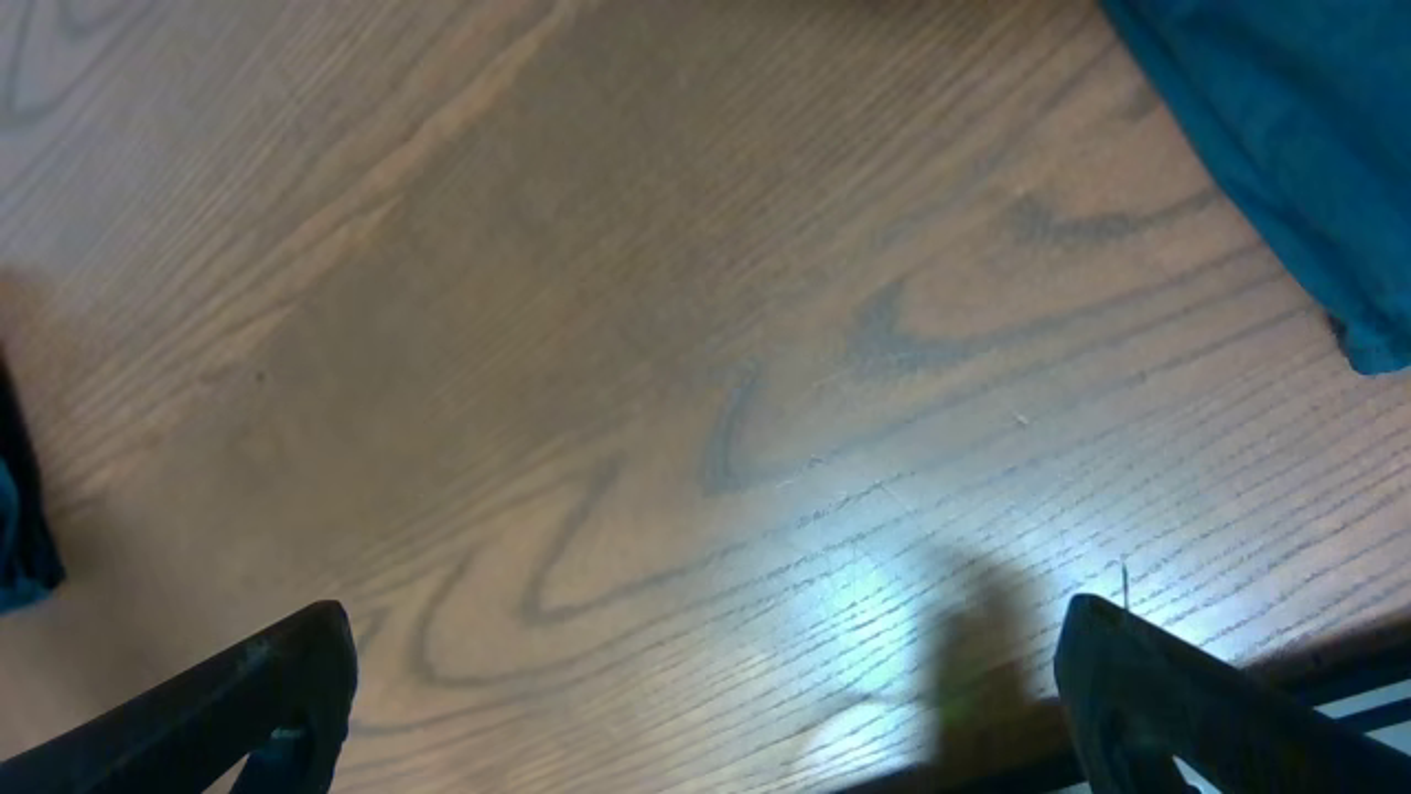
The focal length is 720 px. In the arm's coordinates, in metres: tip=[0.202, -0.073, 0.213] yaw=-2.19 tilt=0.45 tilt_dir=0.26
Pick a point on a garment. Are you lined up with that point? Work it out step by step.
Garment: pixel (1282, 76)
Going straight down, the gripper lands at: (886, 402)
Gap right in the picture: about 0.125 m
Gap up in the picture: about 0.118 m
Picture right, in the arm's axes = (cos(yaw), sin(yaw)) = (cos(-2.19), sin(-2.19)) = (-0.580, -0.814)
Picture up, in the arm's axes = (-sin(yaw), cos(yaw)) = (0.814, -0.580)
Move = gap right * picture right + gap up * picture up = 0.125 * (-0.580, -0.814) + 0.118 * (0.814, -0.580) = (0.024, -0.170) m
Goal = tip + move = (0.202, -0.073) + (0.024, -0.170) = (0.226, -0.243) m
Distance to move = sqrt(0.024^2 + (-0.170)^2) = 0.172 m
Lined up (within 0.02 m)? 0.172 >= 0.02, so no
